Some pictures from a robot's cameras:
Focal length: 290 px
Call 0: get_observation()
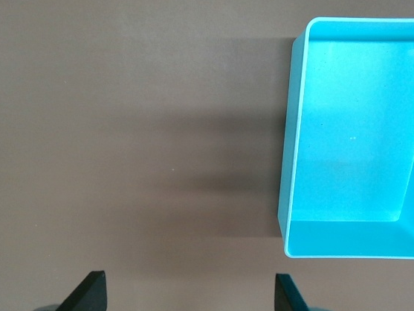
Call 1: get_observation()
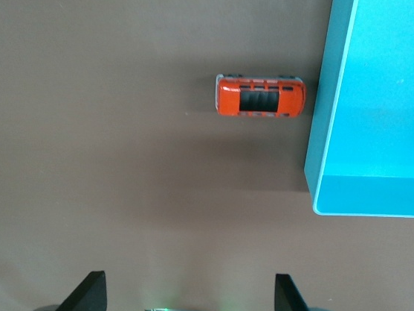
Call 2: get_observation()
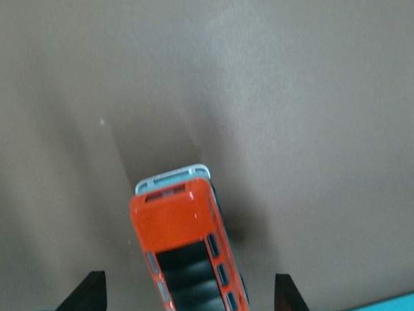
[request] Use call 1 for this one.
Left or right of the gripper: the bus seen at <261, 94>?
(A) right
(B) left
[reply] A
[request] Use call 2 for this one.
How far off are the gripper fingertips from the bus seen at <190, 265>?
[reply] 1.6 cm
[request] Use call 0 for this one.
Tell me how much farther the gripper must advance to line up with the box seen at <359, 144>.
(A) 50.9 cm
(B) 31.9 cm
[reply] B
